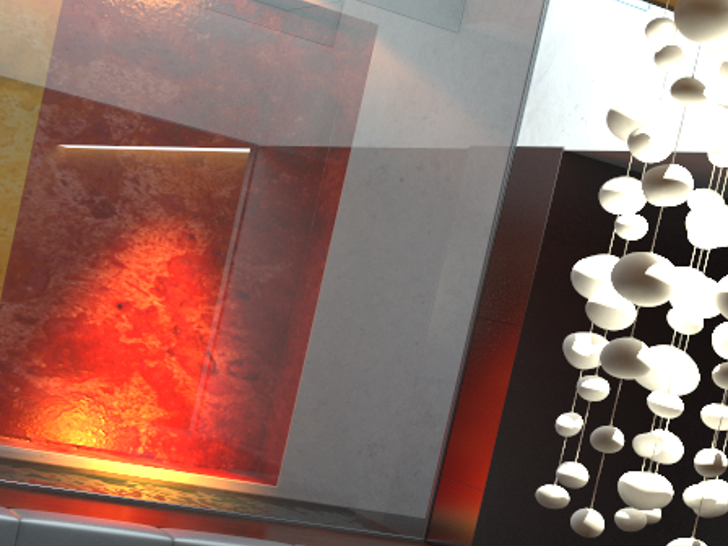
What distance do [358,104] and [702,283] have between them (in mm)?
4757

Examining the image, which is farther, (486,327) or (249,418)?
(486,327)

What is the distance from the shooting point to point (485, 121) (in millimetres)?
8560

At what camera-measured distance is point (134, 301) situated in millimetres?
7569

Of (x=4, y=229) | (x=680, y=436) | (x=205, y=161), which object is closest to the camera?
(x=4, y=229)

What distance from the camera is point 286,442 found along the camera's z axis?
8.10 meters

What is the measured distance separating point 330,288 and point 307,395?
62 cm

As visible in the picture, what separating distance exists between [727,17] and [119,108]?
4.68 m

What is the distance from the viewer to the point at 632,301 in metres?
3.27

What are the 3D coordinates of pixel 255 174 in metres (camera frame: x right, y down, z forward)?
(-0.59, -0.53, 7.86)

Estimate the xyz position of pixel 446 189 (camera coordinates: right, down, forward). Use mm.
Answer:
(468, -479, 8466)

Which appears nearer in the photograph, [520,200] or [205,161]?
[205,161]

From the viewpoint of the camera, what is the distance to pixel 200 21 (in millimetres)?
7629

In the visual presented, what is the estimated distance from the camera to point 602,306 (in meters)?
3.44

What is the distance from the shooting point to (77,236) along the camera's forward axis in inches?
291

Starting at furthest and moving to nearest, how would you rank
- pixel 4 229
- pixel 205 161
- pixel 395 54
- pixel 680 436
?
pixel 680 436, pixel 395 54, pixel 205 161, pixel 4 229

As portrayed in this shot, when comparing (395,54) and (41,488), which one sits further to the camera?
(395,54)

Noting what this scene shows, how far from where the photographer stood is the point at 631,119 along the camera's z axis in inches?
143

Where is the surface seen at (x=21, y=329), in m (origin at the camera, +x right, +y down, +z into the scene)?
(-1.75, 0.28, 7.28)

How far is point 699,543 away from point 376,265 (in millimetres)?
5182

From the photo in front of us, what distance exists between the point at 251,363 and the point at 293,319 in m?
0.35

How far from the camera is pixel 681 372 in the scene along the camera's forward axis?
3.53 meters

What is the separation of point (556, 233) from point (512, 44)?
117 cm
